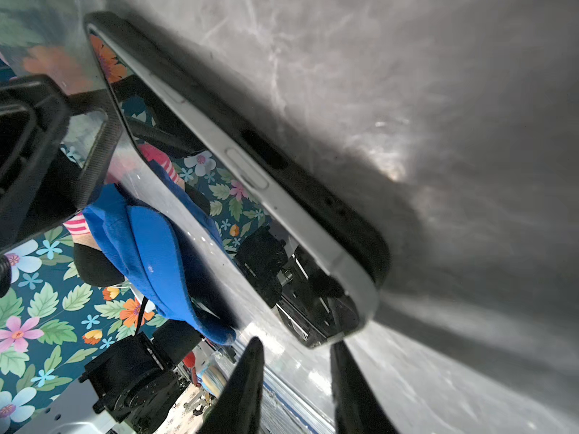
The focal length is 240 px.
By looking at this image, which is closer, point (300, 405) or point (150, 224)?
point (150, 224)

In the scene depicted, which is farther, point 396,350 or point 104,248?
point 104,248

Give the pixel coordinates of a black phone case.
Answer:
(351,229)

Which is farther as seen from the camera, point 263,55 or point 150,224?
point 150,224

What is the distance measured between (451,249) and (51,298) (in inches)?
30.40

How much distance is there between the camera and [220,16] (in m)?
0.07

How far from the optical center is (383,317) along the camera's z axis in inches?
3.65

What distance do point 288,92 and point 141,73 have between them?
0.172 feet

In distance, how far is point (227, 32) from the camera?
0.229 feet

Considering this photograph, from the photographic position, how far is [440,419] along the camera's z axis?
0.341ft

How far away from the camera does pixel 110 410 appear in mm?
315

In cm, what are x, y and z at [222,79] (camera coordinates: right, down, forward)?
(-2.2, -4.4, 8.1)

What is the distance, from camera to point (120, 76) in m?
0.09

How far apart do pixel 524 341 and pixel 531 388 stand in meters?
0.02

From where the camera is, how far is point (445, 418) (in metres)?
0.10

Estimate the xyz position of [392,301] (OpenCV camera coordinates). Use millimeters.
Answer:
(36, 27, 85)

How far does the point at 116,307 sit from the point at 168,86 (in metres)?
0.76

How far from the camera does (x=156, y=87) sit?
7.9 cm
